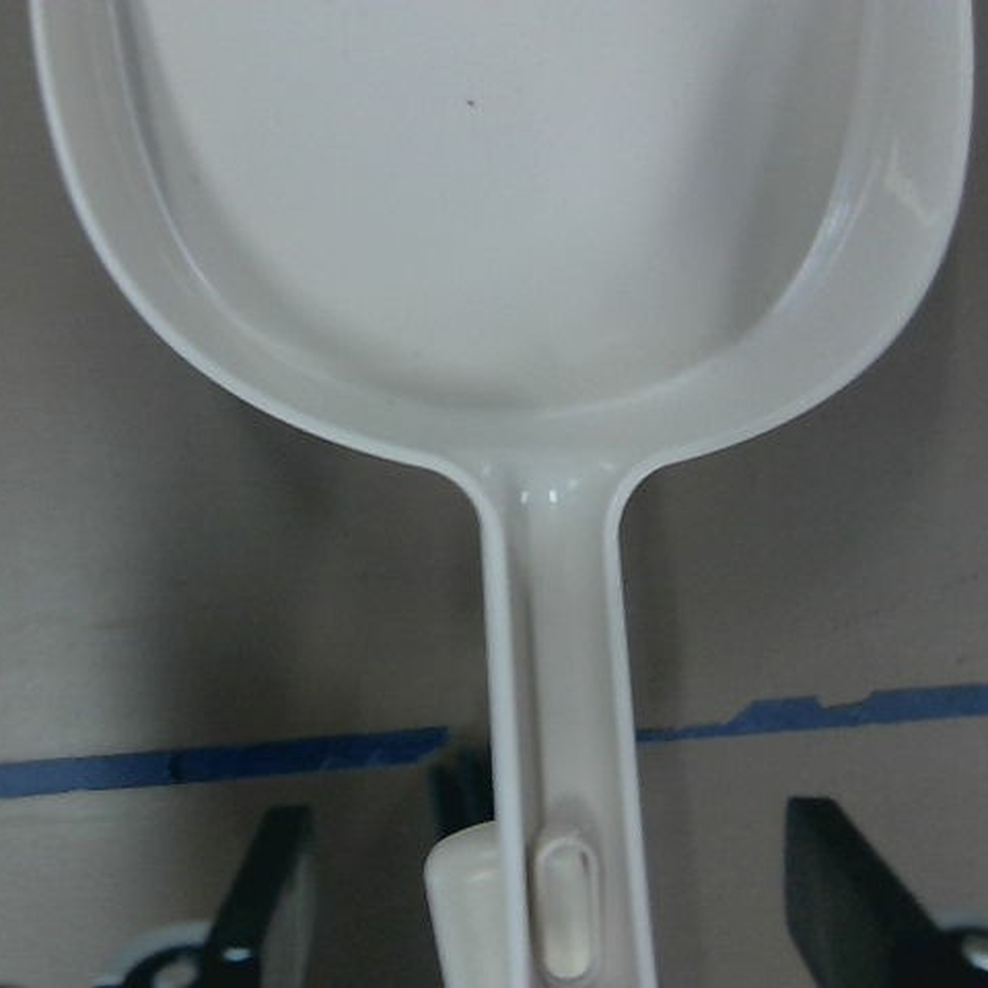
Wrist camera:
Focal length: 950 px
vertical distance from gripper axis to the pan @ (509, 206) (gripper frame)? Tell me briefly.

0.13 metres up.

Is the arm lined up on the handle @ (560, 682), give or take 0.031 metres?

Yes.

fingertips to the handle @ (560, 682), forward component along the tool axis only? Tell me briefly.

Approx. 0.05 metres.

From the fingertips, how far forward (along the gripper axis) is the pan @ (509, 206)? Answer in a sentence.

That'd be 0.12 metres.

